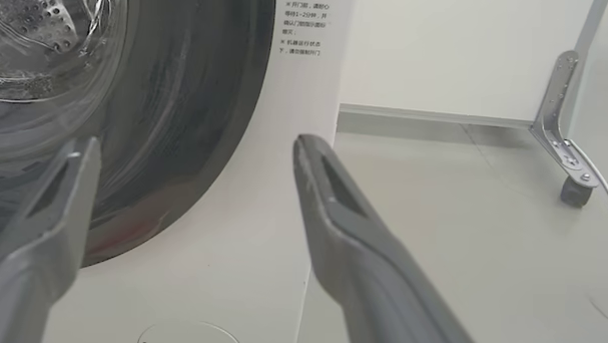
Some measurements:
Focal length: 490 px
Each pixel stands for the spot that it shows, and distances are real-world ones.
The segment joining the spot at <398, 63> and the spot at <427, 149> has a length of twenty-four centimetres.
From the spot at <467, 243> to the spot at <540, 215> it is nineteen centimetres.
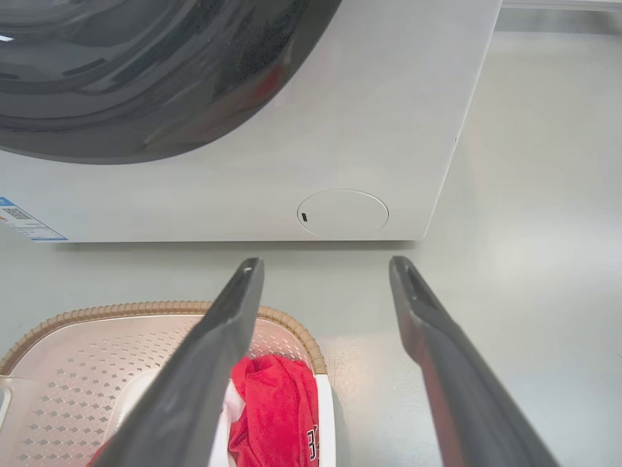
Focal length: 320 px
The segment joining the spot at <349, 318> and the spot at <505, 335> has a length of twenty-one centimetres.
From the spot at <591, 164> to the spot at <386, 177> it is forty-five centimetres.
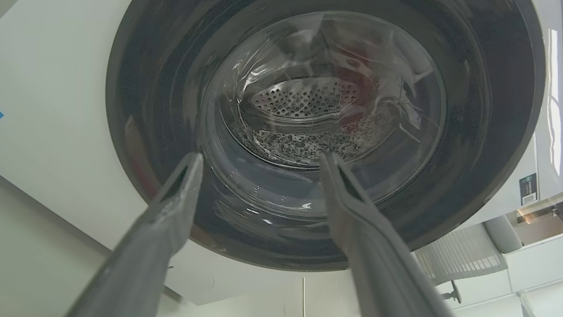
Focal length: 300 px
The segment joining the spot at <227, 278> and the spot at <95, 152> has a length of thirty-four centimetres.
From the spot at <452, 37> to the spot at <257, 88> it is twenty-one centimetres.
